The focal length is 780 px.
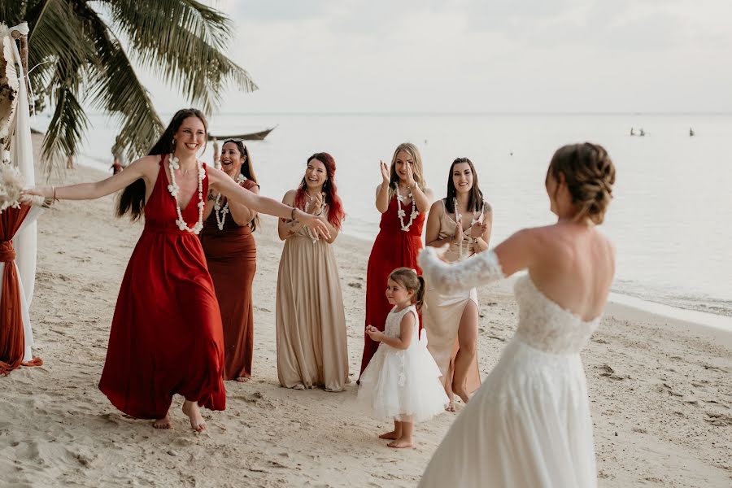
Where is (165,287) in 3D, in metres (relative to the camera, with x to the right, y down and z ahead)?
(-1.36, 0.30, 5.31)

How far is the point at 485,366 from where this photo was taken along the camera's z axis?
321 inches

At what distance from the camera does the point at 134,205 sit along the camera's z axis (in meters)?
5.59

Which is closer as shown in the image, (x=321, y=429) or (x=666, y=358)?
(x=321, y=429)

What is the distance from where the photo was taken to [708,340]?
10305 millimetres

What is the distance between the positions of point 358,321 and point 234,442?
4.81m

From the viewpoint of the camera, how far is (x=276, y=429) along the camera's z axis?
224 inches

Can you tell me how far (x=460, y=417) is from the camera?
10.7 ft

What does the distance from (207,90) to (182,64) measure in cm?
70

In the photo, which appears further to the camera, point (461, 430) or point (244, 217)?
point (244, 217)

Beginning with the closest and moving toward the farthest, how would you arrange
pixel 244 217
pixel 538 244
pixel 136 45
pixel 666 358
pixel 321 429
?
pixel 538 244, pixel 321 429, pixel 244 217, pixel 666 358, pixel 136 45

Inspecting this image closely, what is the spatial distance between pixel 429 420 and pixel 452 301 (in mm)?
1017

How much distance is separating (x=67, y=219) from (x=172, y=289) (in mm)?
11968

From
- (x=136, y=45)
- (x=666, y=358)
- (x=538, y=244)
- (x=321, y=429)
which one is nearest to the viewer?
(x=538, y=244)

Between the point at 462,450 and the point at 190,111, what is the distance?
11.1 ft

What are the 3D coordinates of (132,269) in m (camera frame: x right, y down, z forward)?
(-1.59, 0.18, 5.35)

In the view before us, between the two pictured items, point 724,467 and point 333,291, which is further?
point 333,291

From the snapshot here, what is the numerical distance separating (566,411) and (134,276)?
324 cm

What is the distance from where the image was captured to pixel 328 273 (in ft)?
22.8

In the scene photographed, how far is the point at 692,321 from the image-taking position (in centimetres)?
1193

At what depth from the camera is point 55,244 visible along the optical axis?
1278 centimetres

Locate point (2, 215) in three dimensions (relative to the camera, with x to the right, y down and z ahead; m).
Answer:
(-2.80, -0.22, 6.04)

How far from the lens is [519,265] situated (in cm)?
308
